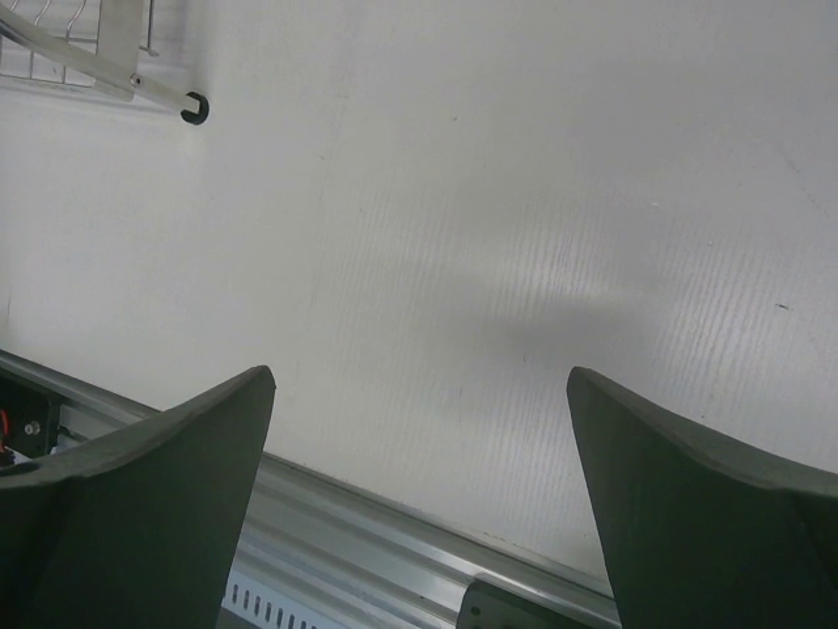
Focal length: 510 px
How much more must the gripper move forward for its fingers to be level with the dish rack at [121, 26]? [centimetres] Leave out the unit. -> 27.9
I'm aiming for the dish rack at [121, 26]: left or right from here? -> left
